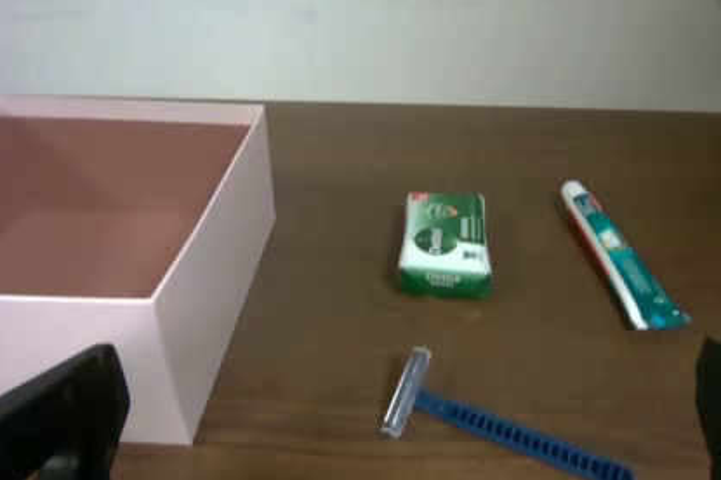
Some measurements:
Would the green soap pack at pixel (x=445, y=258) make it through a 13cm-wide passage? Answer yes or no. yes
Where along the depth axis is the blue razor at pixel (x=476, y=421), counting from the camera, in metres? 0.274m
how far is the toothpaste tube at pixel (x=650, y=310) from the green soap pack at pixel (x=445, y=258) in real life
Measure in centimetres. 12.6cm
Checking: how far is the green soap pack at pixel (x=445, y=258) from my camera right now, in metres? 0.348m
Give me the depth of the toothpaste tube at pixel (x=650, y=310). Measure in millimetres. 336mm
